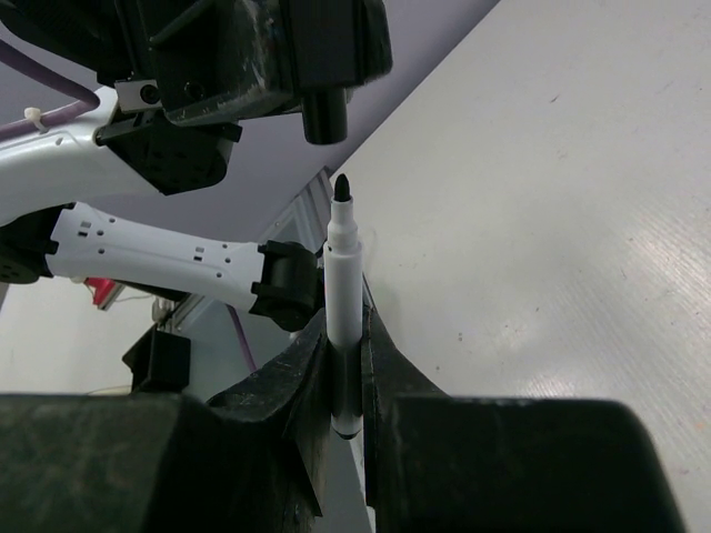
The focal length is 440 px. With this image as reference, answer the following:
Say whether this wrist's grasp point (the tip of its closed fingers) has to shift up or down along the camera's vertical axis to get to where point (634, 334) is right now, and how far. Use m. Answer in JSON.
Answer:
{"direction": "down", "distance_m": 0.037}

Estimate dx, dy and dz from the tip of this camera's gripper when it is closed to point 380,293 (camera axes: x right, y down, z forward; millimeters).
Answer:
(26, 19, 408)

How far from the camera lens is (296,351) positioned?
10.4 centimetres

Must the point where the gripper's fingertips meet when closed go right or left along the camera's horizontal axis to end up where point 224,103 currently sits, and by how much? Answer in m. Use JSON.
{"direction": "left", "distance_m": 0.028}

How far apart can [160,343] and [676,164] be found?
0.812 m

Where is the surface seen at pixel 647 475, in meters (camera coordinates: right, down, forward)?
(0.020, 0.015, 0.031)

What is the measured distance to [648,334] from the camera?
33.6cm

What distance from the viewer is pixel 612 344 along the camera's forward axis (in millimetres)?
351

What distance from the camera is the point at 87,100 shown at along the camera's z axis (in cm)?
26.8

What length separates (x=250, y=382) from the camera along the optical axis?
85mm

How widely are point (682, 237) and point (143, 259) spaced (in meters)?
0.472

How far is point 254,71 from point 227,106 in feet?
0.089

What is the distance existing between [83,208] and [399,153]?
15.95 inches

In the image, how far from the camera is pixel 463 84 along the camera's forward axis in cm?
59.3

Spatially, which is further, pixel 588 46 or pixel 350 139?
pixel 350 139

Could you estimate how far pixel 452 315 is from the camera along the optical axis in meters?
0.469

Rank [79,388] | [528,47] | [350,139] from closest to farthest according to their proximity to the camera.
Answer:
[528,47], [350,139], [79,388]

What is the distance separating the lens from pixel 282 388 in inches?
3.25

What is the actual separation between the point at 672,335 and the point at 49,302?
287.9cm

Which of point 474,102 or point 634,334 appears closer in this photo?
point 634,334

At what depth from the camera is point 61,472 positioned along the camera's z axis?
0.031m

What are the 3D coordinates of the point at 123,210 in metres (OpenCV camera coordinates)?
(-0.399, -0.090, 0.719)

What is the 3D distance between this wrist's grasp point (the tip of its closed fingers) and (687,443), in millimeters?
290

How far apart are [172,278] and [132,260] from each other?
40mm

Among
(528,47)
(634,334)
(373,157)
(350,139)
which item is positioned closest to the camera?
(634,334)

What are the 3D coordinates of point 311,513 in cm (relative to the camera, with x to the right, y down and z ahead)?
(-1.1, 5.3, 9.2)

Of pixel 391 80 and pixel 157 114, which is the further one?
pixel 391 80
